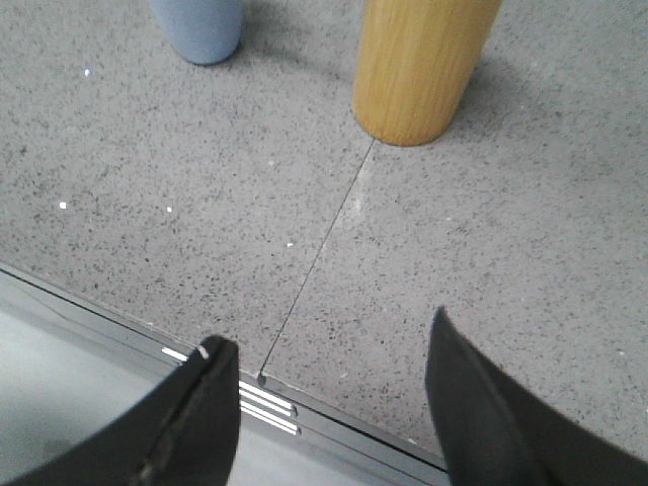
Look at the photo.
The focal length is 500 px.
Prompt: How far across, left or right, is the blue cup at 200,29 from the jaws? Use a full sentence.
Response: The side offset from the fingertips to the blue cup at 200,29 works out to 0.093 metres left.

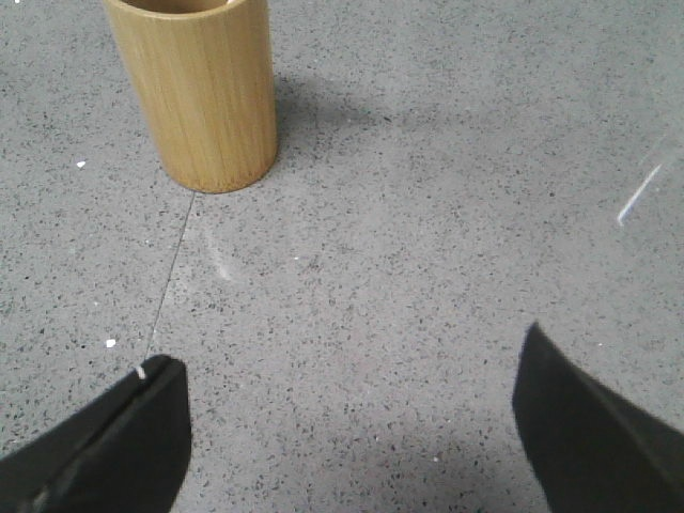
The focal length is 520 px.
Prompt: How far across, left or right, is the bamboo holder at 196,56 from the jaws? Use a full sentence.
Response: The side offset from the fingertips to the bamboo holder at 196,56 works out to 0.073 metres left.

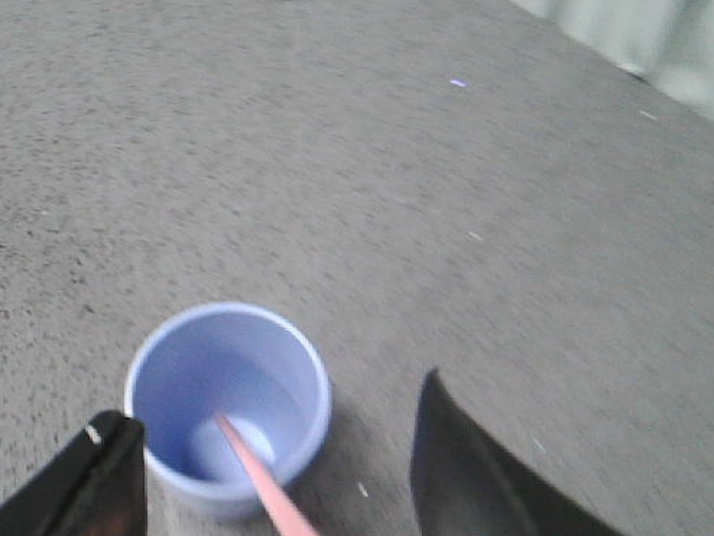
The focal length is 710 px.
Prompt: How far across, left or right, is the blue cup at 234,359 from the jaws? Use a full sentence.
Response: The side offset from the fingertips to the blue cup at 234,359 works out to 0.016 metres left.

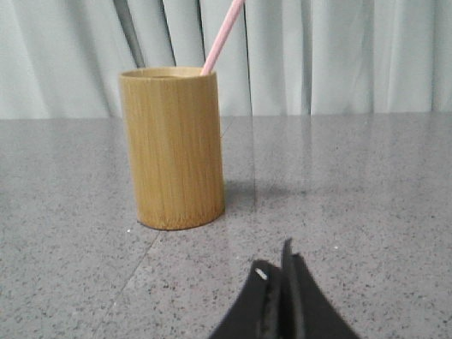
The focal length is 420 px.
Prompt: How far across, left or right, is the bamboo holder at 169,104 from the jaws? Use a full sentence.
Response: The side offset from the fingertips to the bamboo holder at 169,104 works out to 0.083 metres left.

